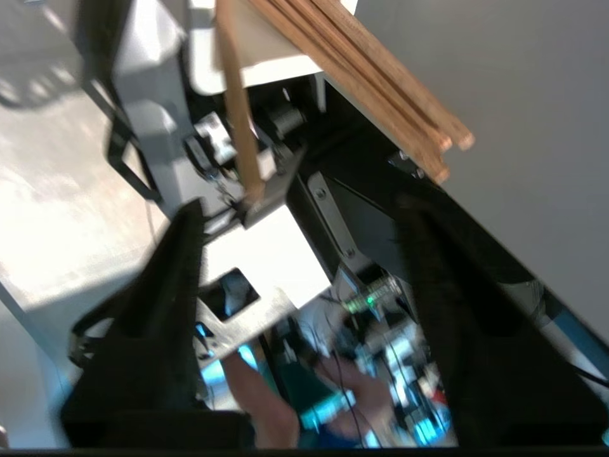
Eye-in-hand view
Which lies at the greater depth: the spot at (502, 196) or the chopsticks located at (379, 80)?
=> The spot at (502, 196).
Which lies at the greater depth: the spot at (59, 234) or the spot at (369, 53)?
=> The spot at (59, 234).
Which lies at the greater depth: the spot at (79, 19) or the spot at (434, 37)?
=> The spot at (79, 19).
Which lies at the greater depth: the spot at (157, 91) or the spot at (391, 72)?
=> The spot at (157, 91).
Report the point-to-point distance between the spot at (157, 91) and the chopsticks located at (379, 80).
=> ~46.2 cm.
